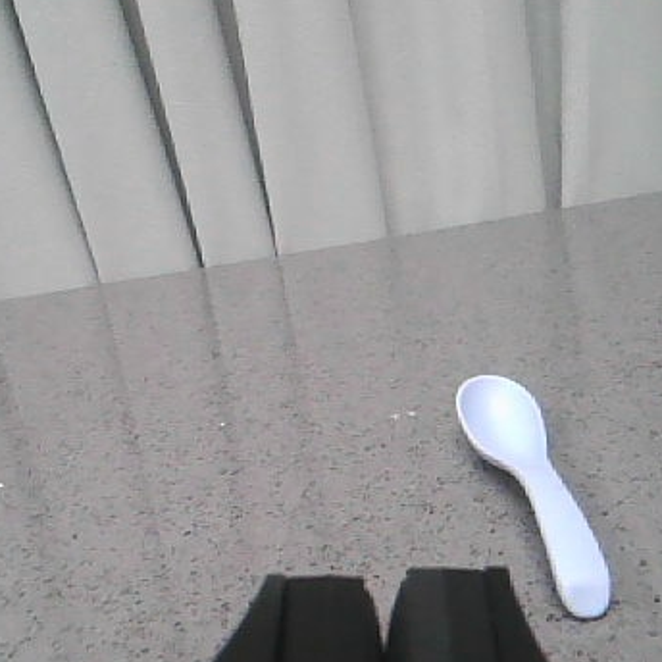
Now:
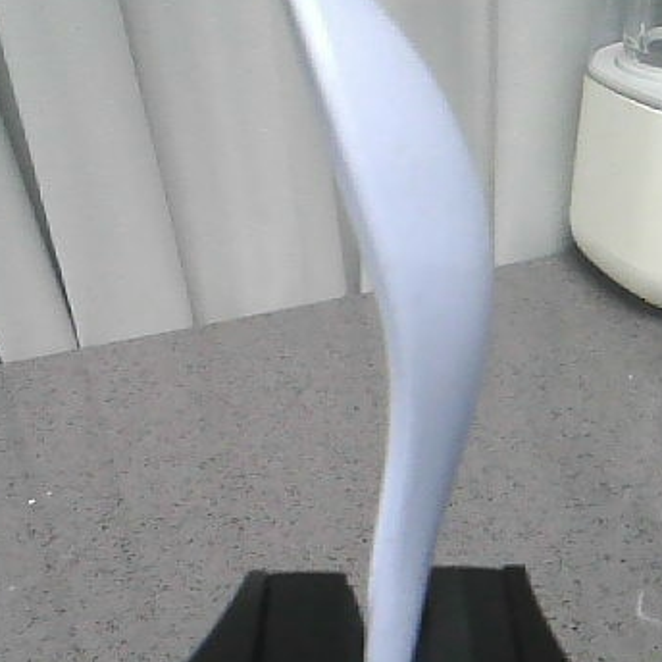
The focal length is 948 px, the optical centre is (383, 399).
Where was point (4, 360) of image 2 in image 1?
[206, 265]
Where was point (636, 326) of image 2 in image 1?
out of view
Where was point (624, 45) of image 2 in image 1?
out of view
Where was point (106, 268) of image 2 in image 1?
[306, 169]
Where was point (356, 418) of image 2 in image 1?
[554, 279]
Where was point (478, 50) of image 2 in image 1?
out of view
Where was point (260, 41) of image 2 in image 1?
out of view
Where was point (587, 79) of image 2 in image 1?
out of view
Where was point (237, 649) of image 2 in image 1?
on the gripper
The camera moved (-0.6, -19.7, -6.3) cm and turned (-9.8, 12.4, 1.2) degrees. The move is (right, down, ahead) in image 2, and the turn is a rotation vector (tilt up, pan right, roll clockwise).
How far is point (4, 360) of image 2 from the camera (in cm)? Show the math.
Same point in image 1: (206, 265)
Lens distortion: small
Without the rotation = (206, 265) rotated by (9.8, -12.4, -1.2) degrees = (-37, 84)
Disparity in y = 84 - 360 = -276 px
Pixels from centre = 84 - 399 = -315 px
Depth = (focal length * move down - pixels from centre * move ahead) / disparity = (948 * (-19.7) - (-315) * (-6.3)) / (-276) = (-18675.6 - 1984.5) / (-276) = -20660.1 / (-276) = 74.9 cm
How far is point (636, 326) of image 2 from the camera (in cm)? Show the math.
Same point in image 1: out of view, so can't triangulate
Depth by eye: about 74.0 cm
